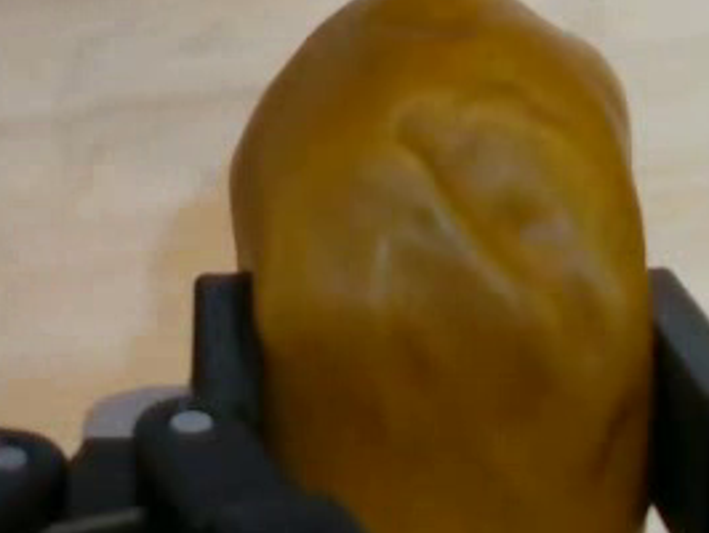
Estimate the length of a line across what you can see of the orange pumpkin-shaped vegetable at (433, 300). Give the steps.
Real size: about 3.9 cm
Edges: (256, 318), (646, 279)
Size in the image = sqrt((646 - 256)^2 + (318 - 279)^2) = 392 px
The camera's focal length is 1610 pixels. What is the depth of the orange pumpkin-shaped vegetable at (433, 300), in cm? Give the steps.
Distance from the camera = focal length * real size / size in the image = 1610 * 3.9 / 392 = 16.0 cm
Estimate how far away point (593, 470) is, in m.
0.158
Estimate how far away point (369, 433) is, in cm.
16.0
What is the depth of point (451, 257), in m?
0.157
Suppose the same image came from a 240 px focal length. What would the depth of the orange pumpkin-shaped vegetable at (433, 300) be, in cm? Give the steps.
Distance from the camera = focal length * real size / size in the image = 240 * 3.9 / 392 = 2.4 cm
